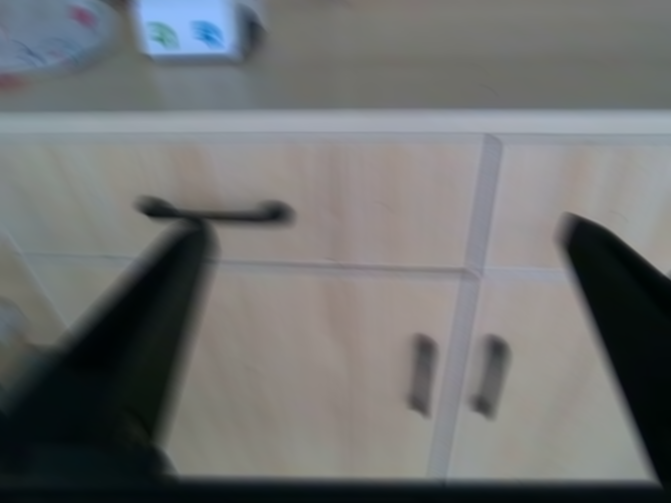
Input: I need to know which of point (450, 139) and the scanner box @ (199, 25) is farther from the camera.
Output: scanner box @ (199, 25)
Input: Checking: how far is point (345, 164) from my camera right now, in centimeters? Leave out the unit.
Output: 35.6
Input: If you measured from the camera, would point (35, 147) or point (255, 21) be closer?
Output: point (35, 147)
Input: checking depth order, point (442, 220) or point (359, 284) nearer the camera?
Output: point (442, 220)
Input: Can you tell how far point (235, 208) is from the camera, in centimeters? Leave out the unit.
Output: 39.5
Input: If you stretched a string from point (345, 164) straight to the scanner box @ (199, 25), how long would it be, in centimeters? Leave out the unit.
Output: 20.5
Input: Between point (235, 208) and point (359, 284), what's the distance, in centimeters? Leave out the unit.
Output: 13.9
